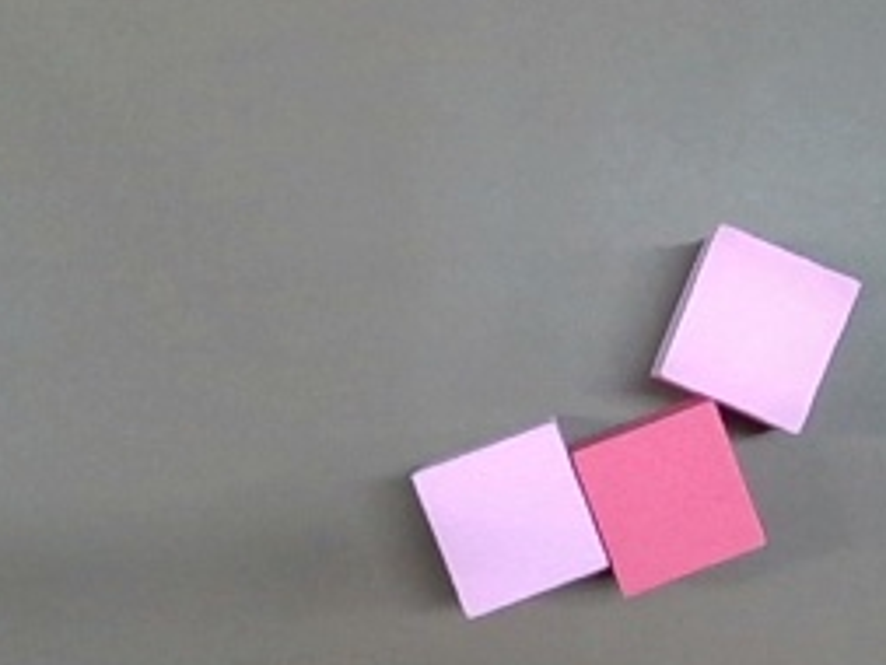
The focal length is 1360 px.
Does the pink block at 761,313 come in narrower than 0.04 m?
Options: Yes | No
No
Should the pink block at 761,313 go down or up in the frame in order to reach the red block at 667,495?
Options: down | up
down
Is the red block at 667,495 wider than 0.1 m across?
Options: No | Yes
No
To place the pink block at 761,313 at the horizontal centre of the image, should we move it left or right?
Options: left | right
left
